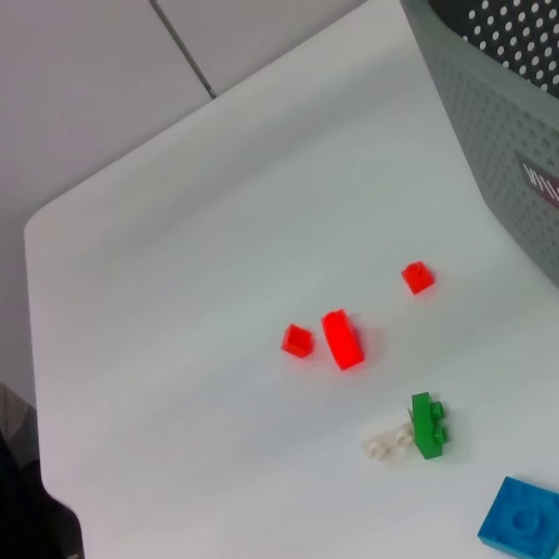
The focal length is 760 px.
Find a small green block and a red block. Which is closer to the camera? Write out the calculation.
Small green block: pixel (426, 410), depth: about 38.9 cm
Red block: pixel (342, 341), depth: about 45.0 cm
Compare the depths: 38.9 < 45.0
Closer: small green block
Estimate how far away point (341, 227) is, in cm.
55.4
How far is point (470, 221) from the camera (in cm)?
49.7
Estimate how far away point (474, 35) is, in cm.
46.2
